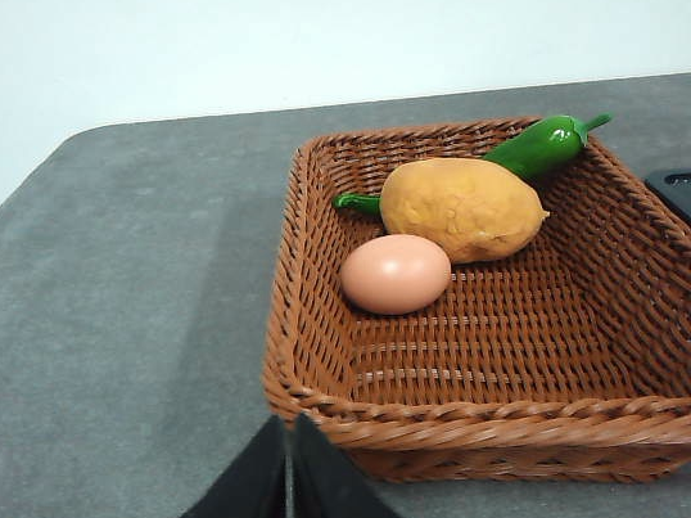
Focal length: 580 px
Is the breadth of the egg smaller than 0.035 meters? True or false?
False.

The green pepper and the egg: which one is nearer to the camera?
The egg.

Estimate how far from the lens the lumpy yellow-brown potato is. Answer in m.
0.326 meters.

